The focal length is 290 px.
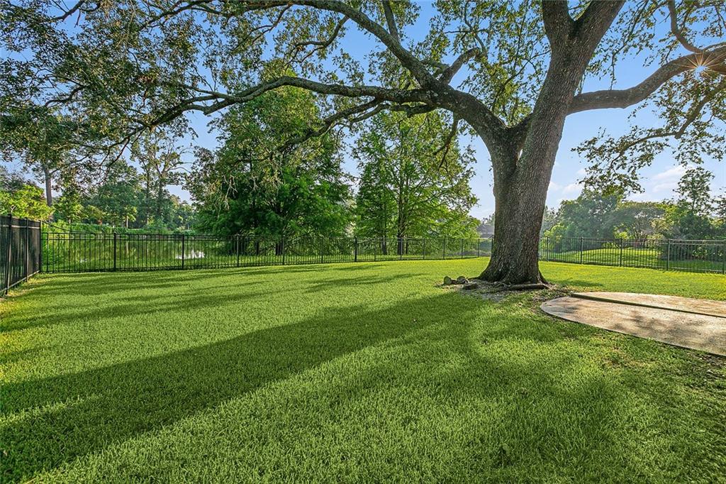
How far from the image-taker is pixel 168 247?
16.7m

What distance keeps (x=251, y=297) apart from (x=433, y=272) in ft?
20.9

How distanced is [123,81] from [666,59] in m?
14.7

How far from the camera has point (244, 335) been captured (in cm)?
345

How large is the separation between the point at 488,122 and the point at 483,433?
722 centimetres

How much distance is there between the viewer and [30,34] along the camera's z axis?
585 cm

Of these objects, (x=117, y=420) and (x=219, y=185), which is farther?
(x=219, y=185)

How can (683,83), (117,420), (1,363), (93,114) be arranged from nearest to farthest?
1. (117,420)
2. (1,363)
3. (93,114)
4. (683,83)

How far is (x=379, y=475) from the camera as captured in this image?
1387 millimetres

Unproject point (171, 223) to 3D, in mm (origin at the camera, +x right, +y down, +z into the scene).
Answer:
(-34278, -3243, 52219)

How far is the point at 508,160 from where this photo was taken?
700cm

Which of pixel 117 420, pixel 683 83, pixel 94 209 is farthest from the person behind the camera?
pixel 94 209

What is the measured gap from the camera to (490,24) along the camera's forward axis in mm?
9484

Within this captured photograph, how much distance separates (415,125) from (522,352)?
514 inches

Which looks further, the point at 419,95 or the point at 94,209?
the point at 94,209

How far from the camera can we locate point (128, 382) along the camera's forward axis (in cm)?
230

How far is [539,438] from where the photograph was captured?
1648 mm

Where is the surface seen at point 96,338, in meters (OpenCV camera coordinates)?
(-3.05, 1.11, 3.33)

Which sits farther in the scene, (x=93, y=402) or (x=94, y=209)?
(x=94, y=209)

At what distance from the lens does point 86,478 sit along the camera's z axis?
54.3 inches

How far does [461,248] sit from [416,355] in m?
21.4

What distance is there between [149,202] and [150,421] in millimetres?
56105

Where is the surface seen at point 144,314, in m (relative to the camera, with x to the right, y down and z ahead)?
(-3.31, 1.09, 4.43)
